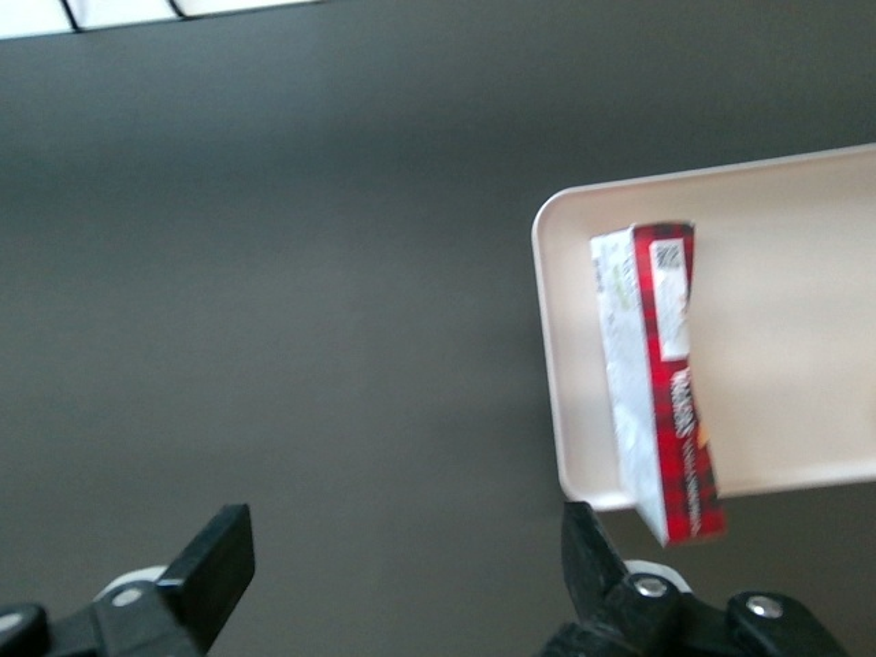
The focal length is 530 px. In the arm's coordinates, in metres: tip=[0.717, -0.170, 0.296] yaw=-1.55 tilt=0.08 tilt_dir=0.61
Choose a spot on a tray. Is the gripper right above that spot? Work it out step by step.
Tray: pixel (783, 293)
Where the gripper would land: (440, 364)
Offset right in the image ≈ 0.277 m
Offset up in the image ≈ 0.056 m
Image right, in the arm's axes = (cos(yaw), sin(yaw)) = (cos(-1.55), sin(-1.55)) = (0.021, -1.000)
Image up, in the arm's axes = (-sin(yaw), cos(yaw)) = (1.000, 0.021)
Move = offset right × image right + offset up × image up = 0.277 × (0.021, -1.000) + 0.056 × (1.000, 0.021) = (0.062, -0.276) m
Target = tip + move = (0.717, -0.170) + (0.062, -0.276) = (0.779, -0.446) m
Distance to move = √(0.062² + (-0.276)²) = 0.283 m
Lined up (within 0.02 m)? 0.283 ≥ 0.02, so no
